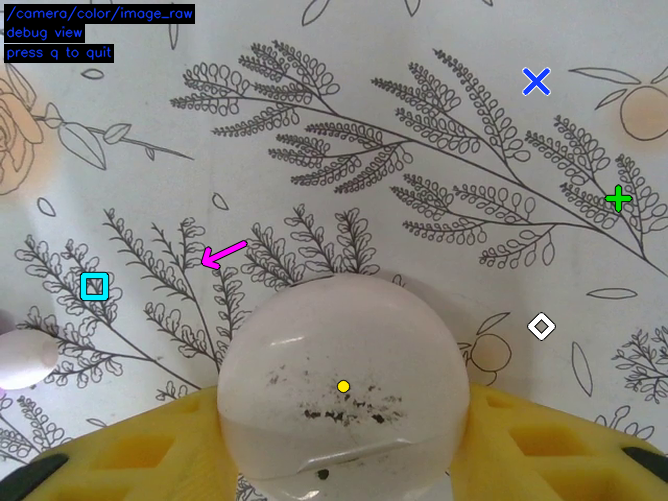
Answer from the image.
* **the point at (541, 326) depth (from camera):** 9 cm.
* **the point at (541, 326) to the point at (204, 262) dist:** 8 cm.
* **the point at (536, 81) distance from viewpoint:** 8 cm.
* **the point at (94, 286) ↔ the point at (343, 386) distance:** 6 cm.
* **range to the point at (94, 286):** 9 cm.
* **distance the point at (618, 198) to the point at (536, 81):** 3 cm.
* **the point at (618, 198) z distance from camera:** 9 cm.
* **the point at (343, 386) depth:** 7 cm.
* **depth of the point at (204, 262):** 9 cm.
